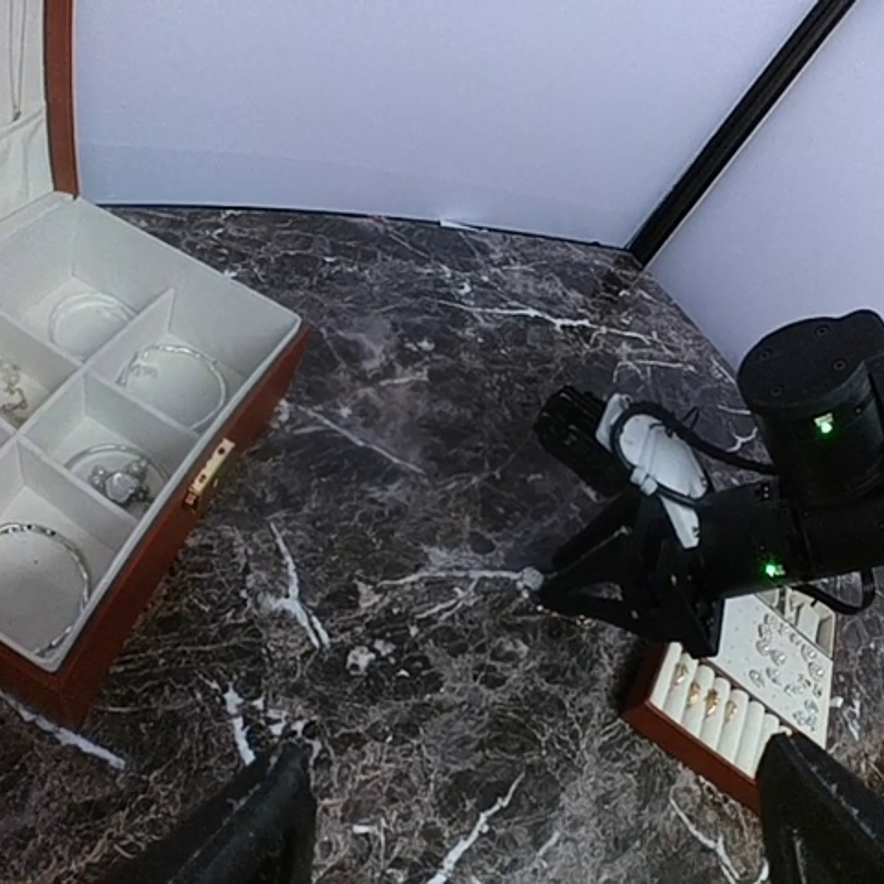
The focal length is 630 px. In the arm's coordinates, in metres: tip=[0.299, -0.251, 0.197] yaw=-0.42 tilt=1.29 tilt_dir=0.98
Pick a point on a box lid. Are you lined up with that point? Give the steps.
Box lid: pixel (10, 175)
Where the gripper would land if lowered vertically: (299, 877)
Offset right in the image ≈ -0.265 m
Offset up in the image ≈ 0.242 m
Image right, in the arm's axes = (cos(yaw), sin(yaw)) = (cos(-0.42), sin(-0.42)) = (0.913, -0.408)
Image up, in the arm's axes = (-sin(yaw), cos(yaw)) = (0.408, 0.913)
Move = offset right × image right + offset up × image up = -0.265 × (0.913, -0.408) + 0.242 × (0.408, 0.913) = (-0.143, 0.329) m
Target = tip + move = (0.299, -0.251) + (-0.143, 0.329) = (0.156, 0.078) m
Distance to move = √((-0.143)² + 0.329²) = 0.359 m
Lined up (within 0.02 m)? 0.359 ≥ 0.02, so no
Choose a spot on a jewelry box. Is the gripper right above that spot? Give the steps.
Jewelry box: pixel (107, 391)
Where the gripper would land if lowered vertically: (299, 877)
Offset right in the image ≈ -0.149 m
Offset up in the image ≈ 0.175 m
Image right, in the arm's axes = (cos(yaw), sin(yaw)) = (cos(-0.42), sin(-0.42)) = (0.913, -0.408)
Image up, in the arm's axes = (-sin(yaw), cos(yaw)) = (0.408, 0.913)
Move = offset right × image right + offset up × image up = -0.149 × (0.913, -0.408) + 0.175 × (0.408, 0.913) = (-0.065, 0.221) m
Target = tip + move = (0.299, -0.251) + (-0.065, 0.221) = (0.234, -0.030) m
Distance to move = √((-0.065)² + 0.221²) = 0.230 m
Lined up (within 0.02 m)? 0.230 ≥ 0.02, so no
